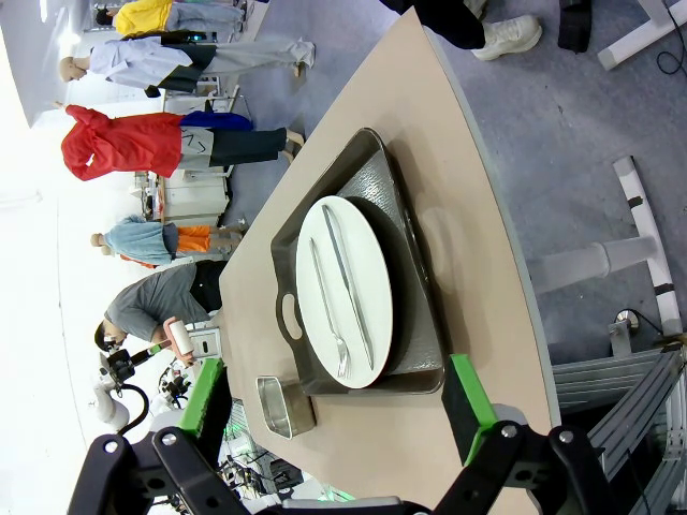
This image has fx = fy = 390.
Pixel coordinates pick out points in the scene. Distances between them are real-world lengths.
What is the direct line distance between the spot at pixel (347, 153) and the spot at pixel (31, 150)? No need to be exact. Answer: It's about 4.7 m.
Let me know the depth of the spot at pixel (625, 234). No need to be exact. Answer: Close to 0.9 m.
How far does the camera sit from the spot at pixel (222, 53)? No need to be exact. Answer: Around 1.9 m.
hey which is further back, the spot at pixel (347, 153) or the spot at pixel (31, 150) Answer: Farther: the spot at pixel (31, 150)
